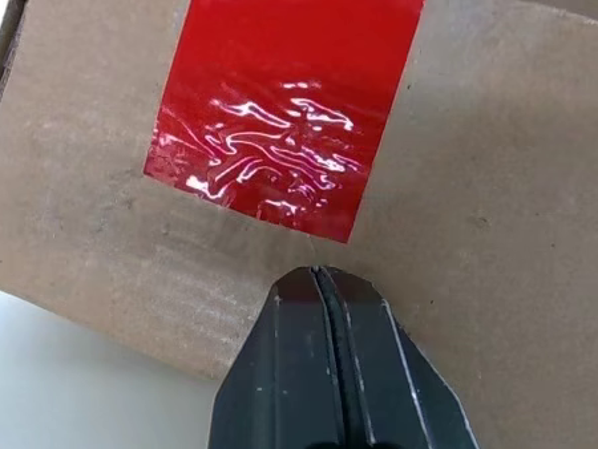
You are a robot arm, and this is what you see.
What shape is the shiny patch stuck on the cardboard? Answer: It looks like a four-sided piece with straight edges, roughly rectangular.
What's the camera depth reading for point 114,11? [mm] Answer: 102 mm.
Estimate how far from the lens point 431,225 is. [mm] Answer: 97 mm.
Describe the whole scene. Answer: A brown cardboard surface fills most of the view, with a glossy, wrinkled red piece stuck on it near the top. Dark gripper fingers reach in from the bottom edge, close together. A pale surface shows at the lower left.
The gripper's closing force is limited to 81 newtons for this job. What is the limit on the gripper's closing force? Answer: 81 newtons
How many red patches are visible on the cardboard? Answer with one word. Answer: One
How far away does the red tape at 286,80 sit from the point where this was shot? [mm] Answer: 100 mm.
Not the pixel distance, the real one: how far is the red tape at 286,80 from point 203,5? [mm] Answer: 21 mm.
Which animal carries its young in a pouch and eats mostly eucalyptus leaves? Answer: The koala
